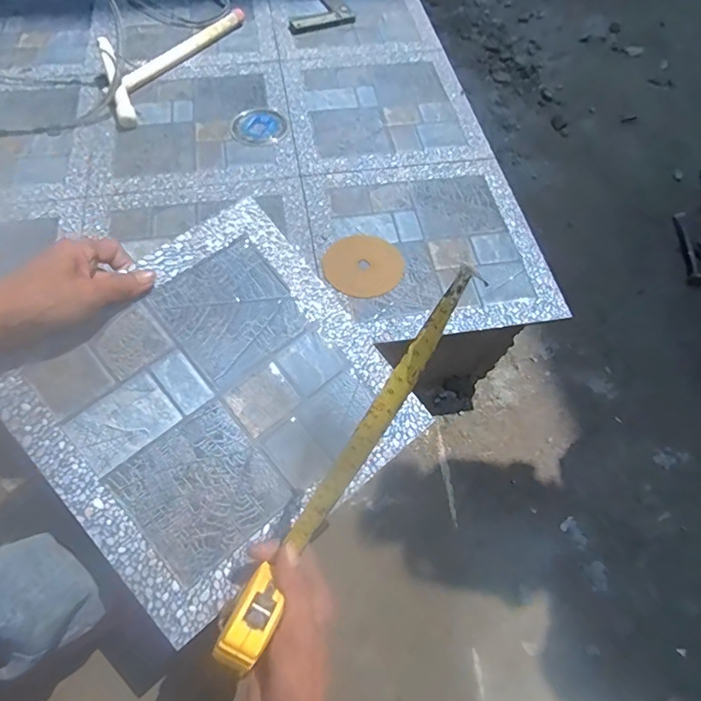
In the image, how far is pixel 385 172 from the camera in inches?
28.07

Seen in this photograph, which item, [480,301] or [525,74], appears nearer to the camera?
[480,301]

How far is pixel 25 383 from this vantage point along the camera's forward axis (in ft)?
1.356

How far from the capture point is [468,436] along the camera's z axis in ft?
2.315

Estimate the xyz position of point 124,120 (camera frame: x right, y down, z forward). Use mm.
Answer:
(-341, -347, 741)

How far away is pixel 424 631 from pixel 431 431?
0.257 metres

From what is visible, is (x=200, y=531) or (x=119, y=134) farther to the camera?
(x=119, y=134)

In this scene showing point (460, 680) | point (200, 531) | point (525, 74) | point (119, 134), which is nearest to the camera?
point (200, 531)

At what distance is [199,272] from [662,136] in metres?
1.146

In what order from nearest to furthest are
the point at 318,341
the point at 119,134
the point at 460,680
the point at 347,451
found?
1. the point at 347,451
2. the point at 318,341
3. the point at 460,680
4. the point at 119,134

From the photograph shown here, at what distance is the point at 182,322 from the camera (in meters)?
0.453

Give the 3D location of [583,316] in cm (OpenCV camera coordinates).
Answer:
(40.5, -5.9, 83.8)

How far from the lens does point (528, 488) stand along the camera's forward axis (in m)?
0.680

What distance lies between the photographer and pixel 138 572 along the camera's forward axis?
39.5 cm

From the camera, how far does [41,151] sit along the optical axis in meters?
0.724

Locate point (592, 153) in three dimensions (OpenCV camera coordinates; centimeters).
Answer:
(53.3, -43.3, 107.0)

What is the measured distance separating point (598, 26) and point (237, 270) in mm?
1402

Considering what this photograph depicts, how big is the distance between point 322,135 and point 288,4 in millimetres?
392

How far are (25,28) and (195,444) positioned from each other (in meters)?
0.929

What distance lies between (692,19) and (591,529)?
1492mm

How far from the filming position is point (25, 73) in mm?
825

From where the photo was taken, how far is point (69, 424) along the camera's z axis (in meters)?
0.413

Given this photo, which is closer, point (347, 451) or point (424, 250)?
point (347, 451)
